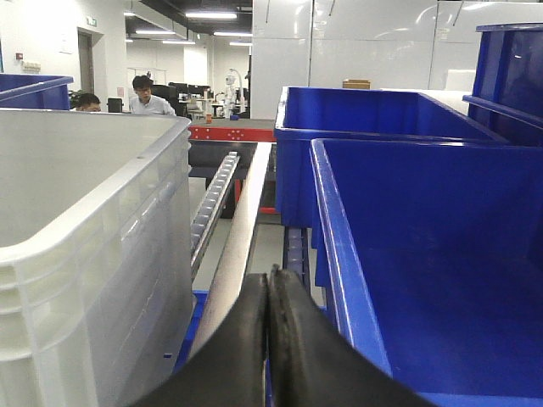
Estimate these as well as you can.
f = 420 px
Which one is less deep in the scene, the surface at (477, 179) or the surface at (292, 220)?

the surface at (477, 179)

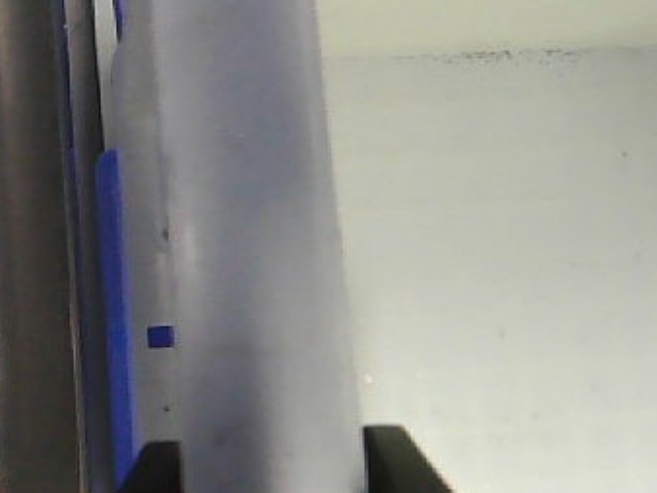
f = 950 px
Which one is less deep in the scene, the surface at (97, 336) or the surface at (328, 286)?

the surface at (328, 286)

